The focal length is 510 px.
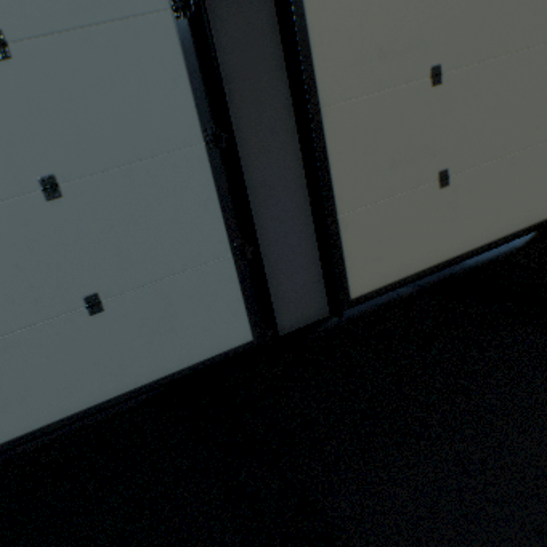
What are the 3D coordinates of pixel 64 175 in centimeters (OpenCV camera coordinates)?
(-85, -39, 206)

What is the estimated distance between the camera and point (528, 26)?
3030mm

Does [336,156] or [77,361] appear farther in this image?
[336,156]

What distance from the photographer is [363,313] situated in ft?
9.08

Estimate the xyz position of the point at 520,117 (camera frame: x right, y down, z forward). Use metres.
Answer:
(1.35, -0.84, 3.14)

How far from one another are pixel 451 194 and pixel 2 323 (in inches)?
94.8

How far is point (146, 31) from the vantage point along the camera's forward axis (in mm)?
2120

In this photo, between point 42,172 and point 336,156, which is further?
point 336,156

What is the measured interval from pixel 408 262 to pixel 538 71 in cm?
126

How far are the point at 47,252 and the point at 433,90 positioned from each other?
2068mm

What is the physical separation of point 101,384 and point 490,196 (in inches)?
94.4

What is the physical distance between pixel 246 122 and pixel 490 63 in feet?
4.66

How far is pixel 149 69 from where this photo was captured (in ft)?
7.05

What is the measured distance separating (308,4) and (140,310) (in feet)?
5.05

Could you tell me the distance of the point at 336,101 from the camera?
2577 mm

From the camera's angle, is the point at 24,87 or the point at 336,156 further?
the point at 336,156

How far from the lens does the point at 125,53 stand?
6.88 feet

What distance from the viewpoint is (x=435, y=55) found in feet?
9.15

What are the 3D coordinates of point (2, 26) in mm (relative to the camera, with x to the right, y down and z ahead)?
(-990, -885, 1881)

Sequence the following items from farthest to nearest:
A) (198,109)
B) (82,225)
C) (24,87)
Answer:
(198,109), (82,225), (24,87)

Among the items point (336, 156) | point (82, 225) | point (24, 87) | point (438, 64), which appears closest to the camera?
point (24, 87)

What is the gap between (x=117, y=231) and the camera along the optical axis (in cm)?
220

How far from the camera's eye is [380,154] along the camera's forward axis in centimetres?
275
